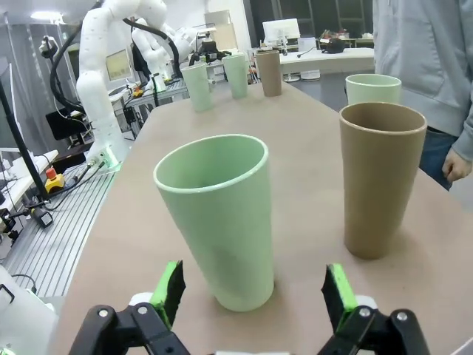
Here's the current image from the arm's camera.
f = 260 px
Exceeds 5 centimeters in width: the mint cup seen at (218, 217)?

yes

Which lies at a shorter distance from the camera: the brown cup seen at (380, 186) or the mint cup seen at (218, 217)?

The mint cup, I think.

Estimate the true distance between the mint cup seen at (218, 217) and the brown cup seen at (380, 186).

14.9 centimeters

